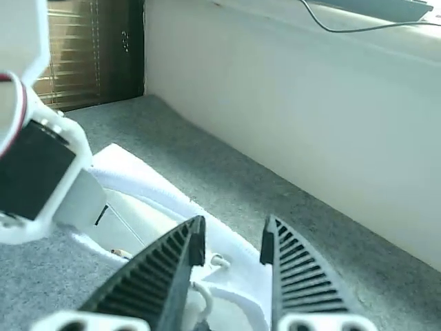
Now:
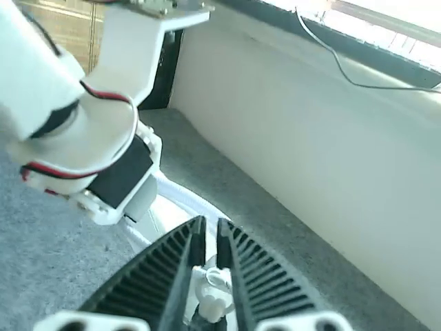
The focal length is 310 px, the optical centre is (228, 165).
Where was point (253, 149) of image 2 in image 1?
[239, 123]
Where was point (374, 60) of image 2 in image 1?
[349, 0]
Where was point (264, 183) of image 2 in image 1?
[256, 155]
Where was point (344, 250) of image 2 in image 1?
[347, 210]
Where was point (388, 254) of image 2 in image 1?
[394, 207]
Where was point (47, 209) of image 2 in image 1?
hidden
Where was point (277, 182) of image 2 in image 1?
[268, 152]
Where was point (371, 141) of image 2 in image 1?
[359, 91]
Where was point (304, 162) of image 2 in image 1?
[292, 126]
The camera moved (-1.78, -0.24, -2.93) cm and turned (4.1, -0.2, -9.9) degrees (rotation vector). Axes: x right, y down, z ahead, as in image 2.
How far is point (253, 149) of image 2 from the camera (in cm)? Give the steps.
Same point in image 1: (239, 123)
Lens distortion: small
Corrected for the turn = (239, 123) rotated by (-4.1, 0.2, 9.9) degrees = (245, 148)
Parallax in x = 245 − 253 = -8 px, too small to triangulate
Depth ≈ 62.4 cm
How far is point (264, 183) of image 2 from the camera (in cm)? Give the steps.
Same point in image 1: (256, 155)
Lens distortion: small
Corrected for the turn = (256, 155) rotated by (-4.1, 0.2, 9.9) degrees = (256, 182)
Parallax in x = 256 − 264 = -8 px, too small to triangulate
Depth ≈ 61.3 cm
